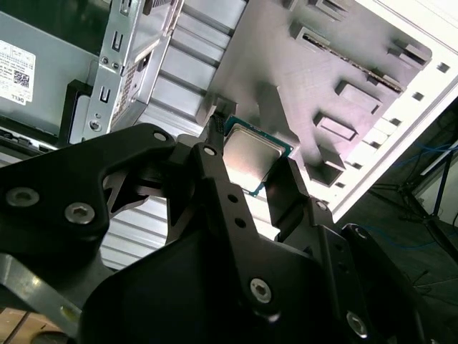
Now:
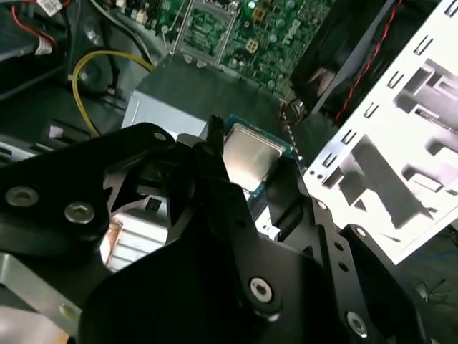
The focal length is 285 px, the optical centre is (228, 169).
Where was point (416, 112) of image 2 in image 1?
[304, 38]
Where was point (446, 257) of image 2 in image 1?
[428, 247]
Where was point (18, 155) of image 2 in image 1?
out of view
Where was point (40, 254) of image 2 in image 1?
on the gripper
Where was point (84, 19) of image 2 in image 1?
out of view
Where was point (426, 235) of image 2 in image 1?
[354, 196]
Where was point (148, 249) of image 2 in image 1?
hidden
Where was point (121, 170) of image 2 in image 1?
on the gripper
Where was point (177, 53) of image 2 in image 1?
out of view
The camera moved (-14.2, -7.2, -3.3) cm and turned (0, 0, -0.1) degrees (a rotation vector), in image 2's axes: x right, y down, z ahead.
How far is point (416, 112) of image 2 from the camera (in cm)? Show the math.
Match in image 1: (304, 38)
Lens distortion: small
Corrected for the turn = (304, 38) rotated by (0, 0, 0.1) degrees = (304, 38)
Disparity in x = 304 - 416 = -112 px
Pixels from centre = 304 - 228 = 76 px
Depth = (focal length × move right - pixels from centre × move ahead) / disparity = (285 × (-14.2) - 76 × (-3.3)) / (-112) = (-4047 - (-250.8)) / (-112) = -3796.2 / (-112) = 33.9 cm
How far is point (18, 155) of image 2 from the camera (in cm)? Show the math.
Match in image 1: out of view, so can't triangulate
Depth by eye ≈ 21.8 cm
